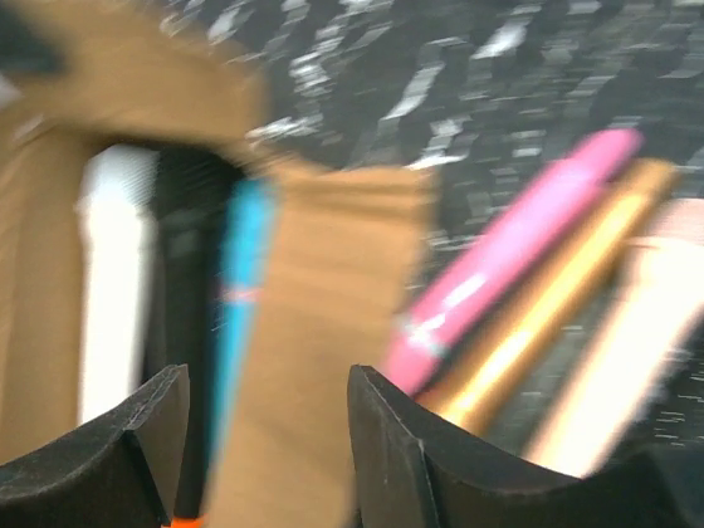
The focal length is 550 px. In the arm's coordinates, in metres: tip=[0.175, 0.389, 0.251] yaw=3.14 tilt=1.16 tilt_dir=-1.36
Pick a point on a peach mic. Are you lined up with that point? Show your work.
Peach mic: pixel (690, 258)
Where the gripper would land, going straight down: (337, 391)
Offset right in the image ≈ 0.152 m
Offset up in the image ≈ 0.069 m
Image right, in the arm's axes = (cos(yaw), sin(yaw)) = (cos(3.14), sin(3.14)) = (-1.000, 0.002)
Image up, in the arm's axes = (-sin(yaw), cos(yaw)) = (-0.002, -1.000)
Move = offset right * image right + offset up * image up = 0.152 * (-1.000, 0.002) + 0.069 * (-0.002, -1.000) = (-0.152, -0.069) m
Goal = tip + move = (0.175, 0.389) + (-0.152, -0.069) = (0.023, 0.320) m
Distance to move = sqrt((-0.152)^2 + (-0.069)^2) = 0.167 m
Lined up (within 0.02 m)? 0.167 >= 0.02, so no
